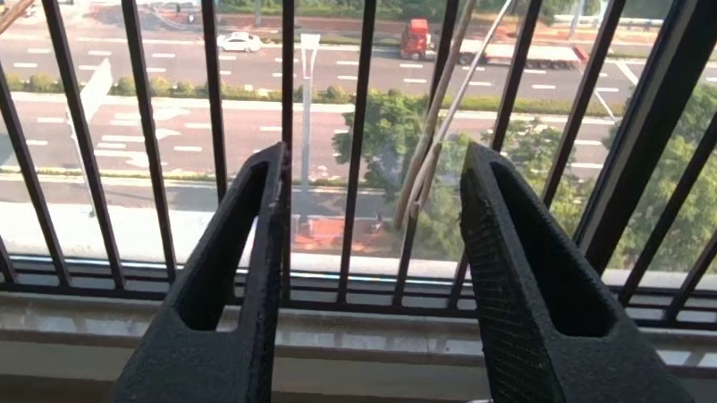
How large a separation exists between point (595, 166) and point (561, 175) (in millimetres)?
69

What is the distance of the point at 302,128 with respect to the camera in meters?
0.98

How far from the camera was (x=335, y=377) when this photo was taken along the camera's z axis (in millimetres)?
1244

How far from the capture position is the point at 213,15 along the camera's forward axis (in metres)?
0.84

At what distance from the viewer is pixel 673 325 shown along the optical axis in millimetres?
1228

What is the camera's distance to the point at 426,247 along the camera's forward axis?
3.828 ft

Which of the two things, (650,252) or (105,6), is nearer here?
(105,6)

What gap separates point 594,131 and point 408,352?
0.55m

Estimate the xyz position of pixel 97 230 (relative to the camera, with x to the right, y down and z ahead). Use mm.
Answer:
(-517, 59, 1133)

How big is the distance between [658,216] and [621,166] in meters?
0.17

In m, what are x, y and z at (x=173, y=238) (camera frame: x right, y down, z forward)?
(-0.360, 0.072, 1.124)

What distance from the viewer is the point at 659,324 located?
1.23 metres

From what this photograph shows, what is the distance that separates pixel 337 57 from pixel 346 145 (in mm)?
164

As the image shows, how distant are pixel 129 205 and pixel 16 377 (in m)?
0.49

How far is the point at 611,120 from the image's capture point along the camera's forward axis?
102.0 cm

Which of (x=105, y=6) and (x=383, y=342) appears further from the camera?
(x=383, y=342)

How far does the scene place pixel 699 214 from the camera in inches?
44.78

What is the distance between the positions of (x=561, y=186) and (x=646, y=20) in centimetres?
31.7

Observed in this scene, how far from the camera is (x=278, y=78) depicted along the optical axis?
3.001 ft

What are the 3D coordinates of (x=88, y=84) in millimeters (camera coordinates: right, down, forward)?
(-443, -192, 926)
